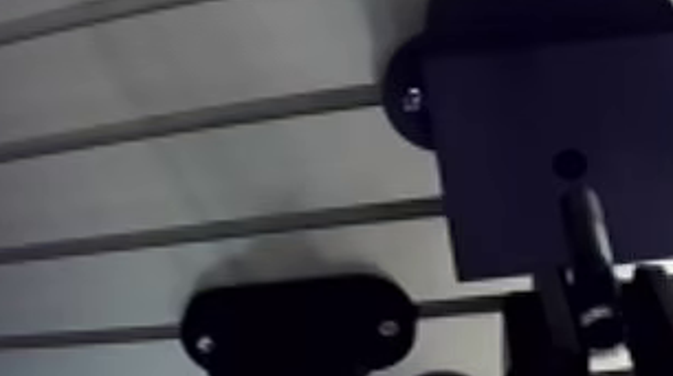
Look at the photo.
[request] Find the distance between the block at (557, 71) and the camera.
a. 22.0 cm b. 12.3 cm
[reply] a. 22.0 cm
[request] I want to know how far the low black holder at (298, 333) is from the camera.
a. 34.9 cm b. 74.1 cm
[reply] a. 34.9 cm
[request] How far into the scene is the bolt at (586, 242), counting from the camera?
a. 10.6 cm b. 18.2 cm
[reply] b. 18.2 cm
